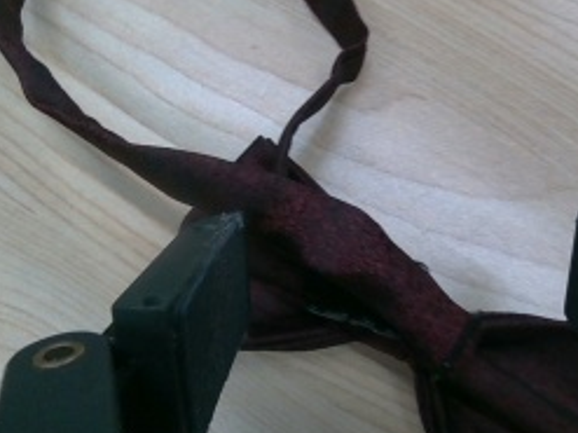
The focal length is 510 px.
Input: Between the spot at [157, 87] and the spot at [340, 157], what's the distance, in centimeters?
Output: 5.7
Input: How much distance lies between the spot at [558, 122] and the spot at [160, 148], point to point, in centimeters?
Output: 10.8
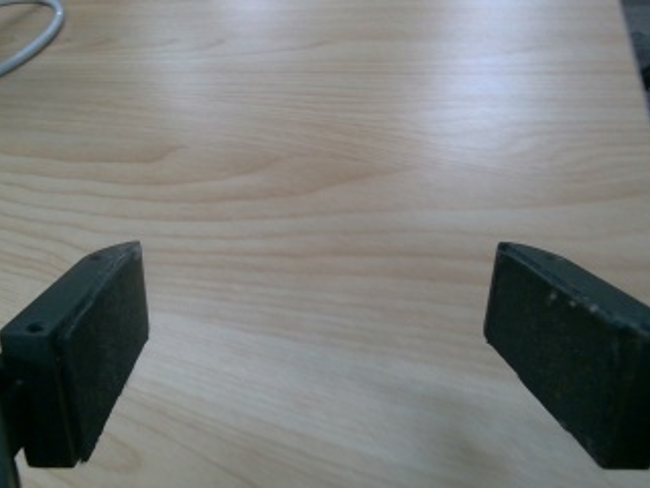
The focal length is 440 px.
Input: Between the spot at [70, 338] and the spot at [388, 344], what's the distance, in centimeters?
Output: 9.8
Input: How much distance lies between the spot at [183, 159] and the spot at [76, 271], point to point, in centimeters?
Output: 12.9
